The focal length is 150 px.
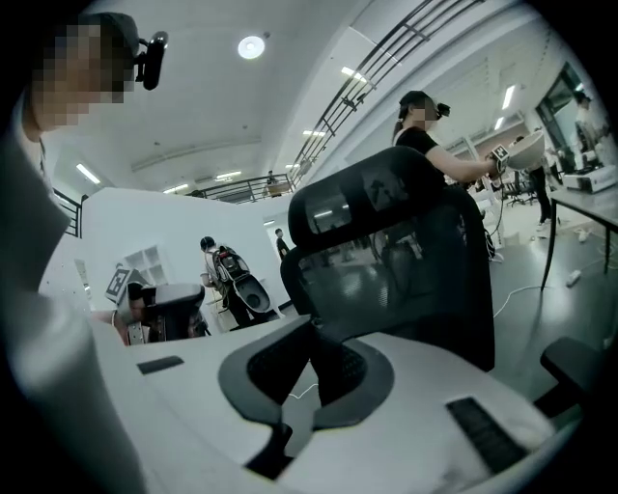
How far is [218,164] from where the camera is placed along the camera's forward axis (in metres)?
5.444

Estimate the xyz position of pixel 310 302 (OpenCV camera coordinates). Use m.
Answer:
(0.000, 0.154, 0.377)

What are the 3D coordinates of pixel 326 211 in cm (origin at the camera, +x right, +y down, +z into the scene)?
(4.0, -8.2, 34.7)

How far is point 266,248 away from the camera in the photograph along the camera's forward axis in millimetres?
2720

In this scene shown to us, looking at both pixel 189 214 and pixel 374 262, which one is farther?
pixel 189 214

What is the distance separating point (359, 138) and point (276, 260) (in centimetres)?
275.0

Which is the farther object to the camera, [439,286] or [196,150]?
[196,150]

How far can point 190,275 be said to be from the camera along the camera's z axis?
1961 mm

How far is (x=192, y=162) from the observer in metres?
4.565

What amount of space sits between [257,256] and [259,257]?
40 mm

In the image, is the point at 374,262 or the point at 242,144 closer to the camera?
the point at 374,262

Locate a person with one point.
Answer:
[421, 120]

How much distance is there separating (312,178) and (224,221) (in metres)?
2.529

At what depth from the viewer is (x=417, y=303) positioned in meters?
0.267

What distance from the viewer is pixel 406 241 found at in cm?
29.6

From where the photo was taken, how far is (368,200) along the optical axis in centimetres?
31.8

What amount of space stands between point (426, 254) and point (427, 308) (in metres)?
0.120

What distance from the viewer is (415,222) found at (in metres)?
0.287
